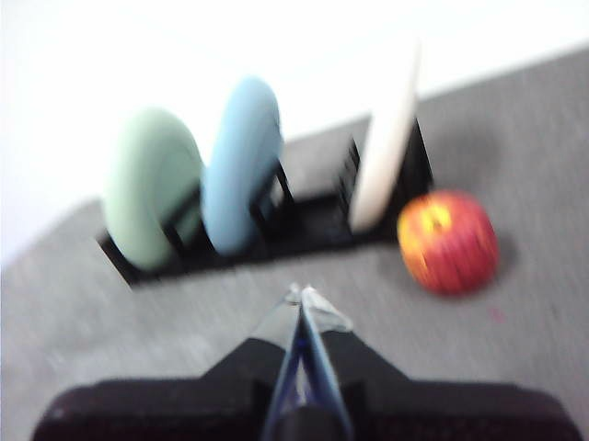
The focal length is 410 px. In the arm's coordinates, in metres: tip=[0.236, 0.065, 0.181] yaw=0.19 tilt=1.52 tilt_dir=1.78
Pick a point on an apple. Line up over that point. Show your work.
Apple: at (446, 236)
Spot straight below the gripper: below the picture
Error right in the picture ~ 0.085 m
Error up in the picture ~ 0.176 m
Picture right, in the arm's axes = (cos(yaw), sin(yaw)) = (cos(0.19), sin(0.19)) = (0.982, 0.189)
Picture up, in the arm's axes = (-sin(yaw), cos(yaw)) = (-0.189, 0.982)
Move = error right * picture right + error up * picture up = 0.085 * (0.982, 0.189) + 0.176 * (-0.189, 0.982) = (0.050, 0.189) m
Target = tip + move = (0.236, 0.065) + (0.050, 0.189) = (0.286, 0.254) m
Distance to move = sqrt(0.050**2 + 0.189**2) = 0.196 m
Already lined up (within 0.02 m)? 0.196 >= 0.02, so no
